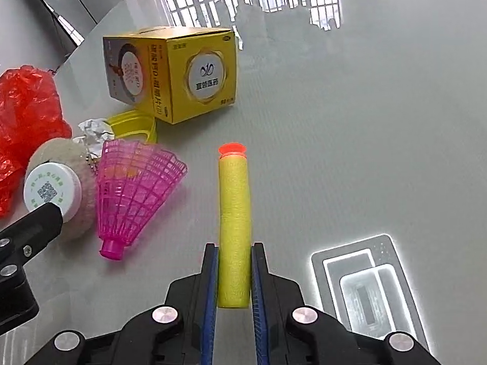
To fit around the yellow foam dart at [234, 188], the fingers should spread 1.3 cm.
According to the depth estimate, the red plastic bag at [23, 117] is 23.2 cm from the camera.
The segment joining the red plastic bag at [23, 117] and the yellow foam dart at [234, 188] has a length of 22.6 cm.
